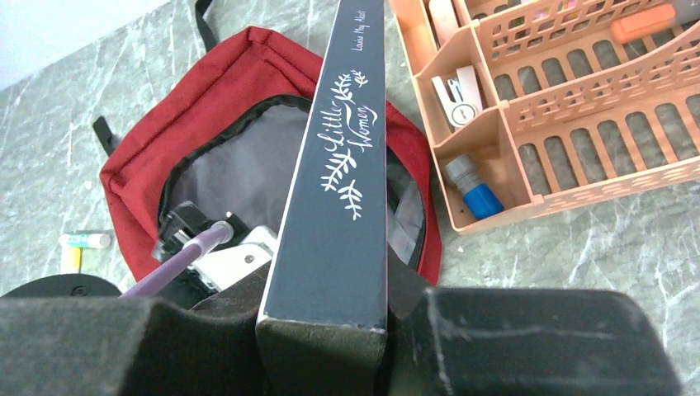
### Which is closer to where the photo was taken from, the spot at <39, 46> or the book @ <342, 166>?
book @ <342, 166>

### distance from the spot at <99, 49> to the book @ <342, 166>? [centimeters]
73.4

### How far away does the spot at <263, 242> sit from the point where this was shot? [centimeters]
21.3

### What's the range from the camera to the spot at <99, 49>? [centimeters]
61.5

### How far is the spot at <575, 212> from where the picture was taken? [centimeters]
32.7

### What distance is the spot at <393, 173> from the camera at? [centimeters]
35.9

